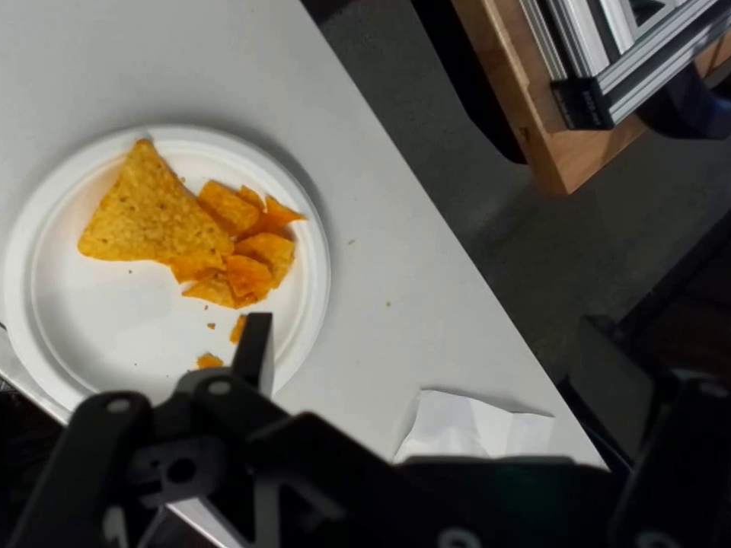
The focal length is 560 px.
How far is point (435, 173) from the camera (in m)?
1.311
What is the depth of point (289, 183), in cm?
27.1
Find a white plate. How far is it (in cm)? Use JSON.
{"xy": [107, 332], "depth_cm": 27.0}
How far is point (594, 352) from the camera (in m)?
0.148
